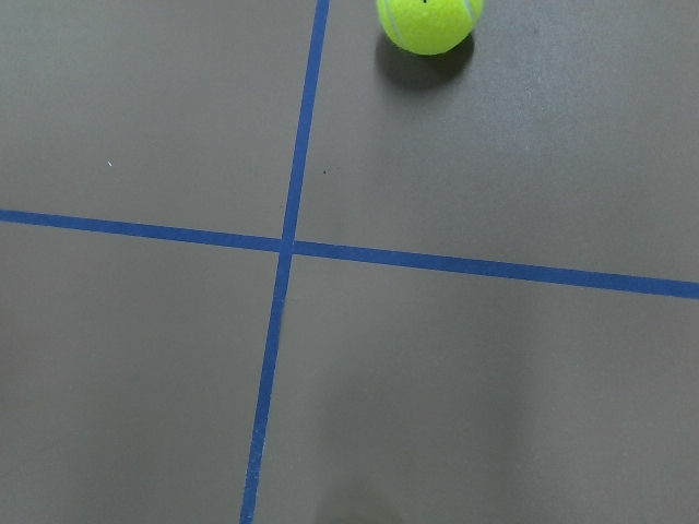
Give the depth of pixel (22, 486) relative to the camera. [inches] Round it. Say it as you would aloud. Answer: sixteen inches
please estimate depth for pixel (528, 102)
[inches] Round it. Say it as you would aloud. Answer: fourteen inches
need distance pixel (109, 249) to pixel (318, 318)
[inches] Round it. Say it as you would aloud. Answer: seven inches
